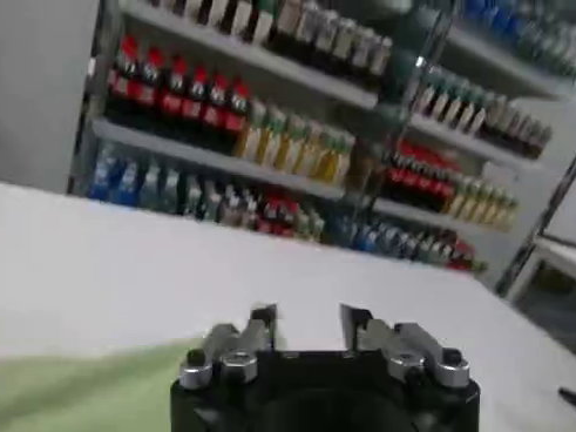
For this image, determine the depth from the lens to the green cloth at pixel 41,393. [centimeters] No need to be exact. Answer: ~26 centimeters.
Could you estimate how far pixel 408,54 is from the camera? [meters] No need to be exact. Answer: ~1.34 meters.
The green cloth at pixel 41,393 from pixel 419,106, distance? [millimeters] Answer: ~1534 millimeters.
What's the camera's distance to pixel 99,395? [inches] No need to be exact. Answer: ~11 inches.
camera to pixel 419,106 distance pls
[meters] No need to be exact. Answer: ~1.52 meters.
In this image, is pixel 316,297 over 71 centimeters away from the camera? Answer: No.
